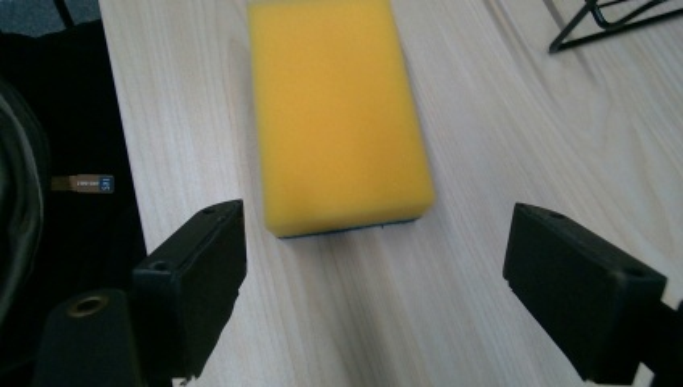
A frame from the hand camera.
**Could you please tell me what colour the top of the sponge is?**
Yellow-orange.

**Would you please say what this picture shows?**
The picture shows a sponge lying on a light wood-grain surface, with two black gripper jaws in the foreground.

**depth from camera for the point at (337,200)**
14.1cm

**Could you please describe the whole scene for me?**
A rectangular sponge with a darker underside lies on a pale wood-grain surface, with black gripper jaws reaching in from the lower left and lower right. Part of a black wire object is visible at the top right. Beyond the left edge of the surface there is dark material with a small brownish tag-like item on it.

